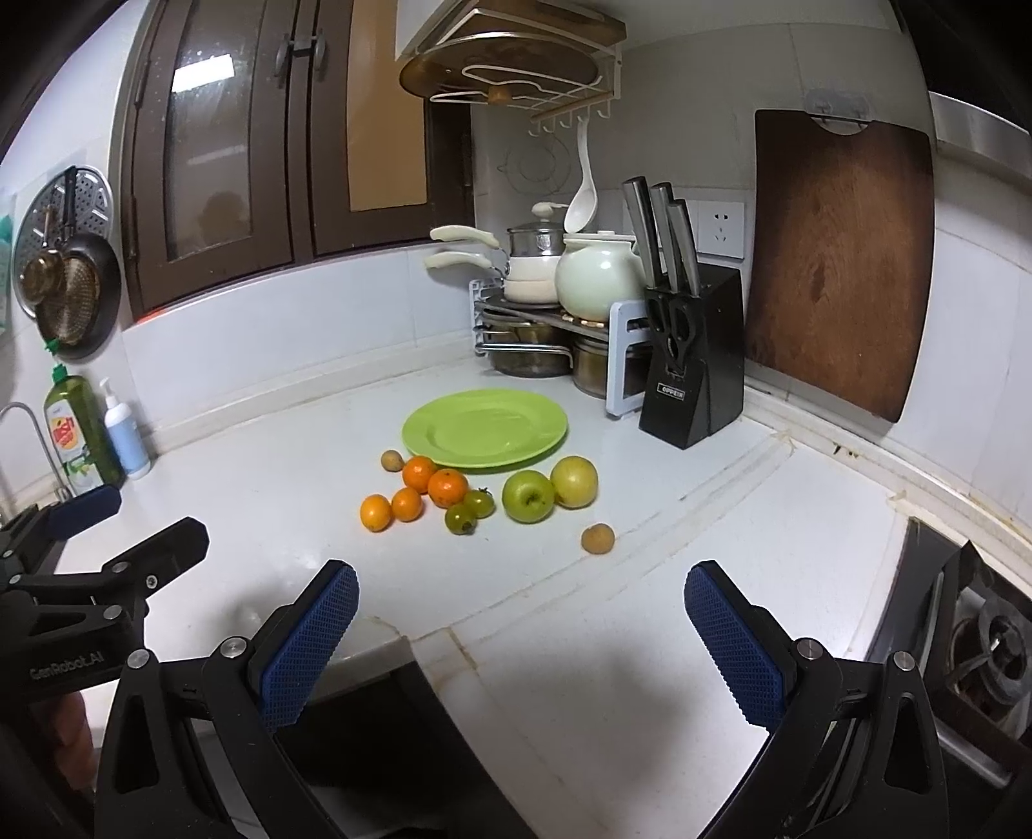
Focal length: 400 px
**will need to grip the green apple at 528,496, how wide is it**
4.9 centimetres

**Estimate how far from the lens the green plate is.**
54.5 centimetres

